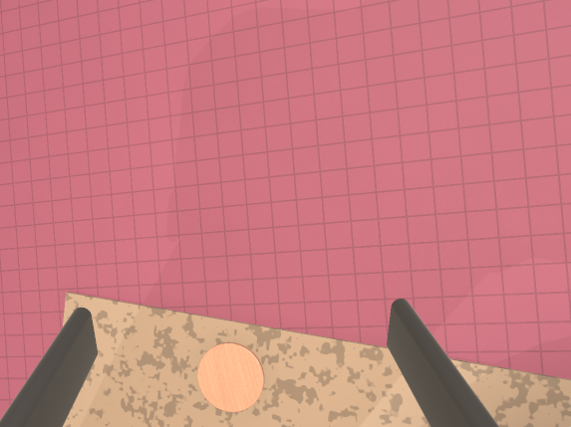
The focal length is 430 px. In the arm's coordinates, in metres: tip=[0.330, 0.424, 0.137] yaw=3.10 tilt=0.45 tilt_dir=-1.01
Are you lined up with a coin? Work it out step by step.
Coin: at (230, 376)
Going straight down, the gripper lands at: (273, 302)
Error right in the picture ~ -0.014 m
Error up in the picture ~ -0.025 m
Picture right, in the arm's axes = (cos(yaw), sin(yaw)) = (cos(3.10), sin(3.10)) = (-0.999, 0.042)
Picture up, in the arm's axes = (-sin(yaw), cos(yaw)) = (-0.042, -0.999)
Move = error right * picture right + error up * picture up = -0.014 * (-0.999, 0.042) + (-0.025) * (-0.042, -0.999) = (0.015, 0.024) m
Goal = tip + move = (0.330, 0.424) + (0.015, 0.024) = (0.345, 0.448) m
Distance to move = sqrt(0.015**2 + 0.024**2) = 0.028 m
Lined up (within 0.02 m)? 0.028 >= 0.02, so no
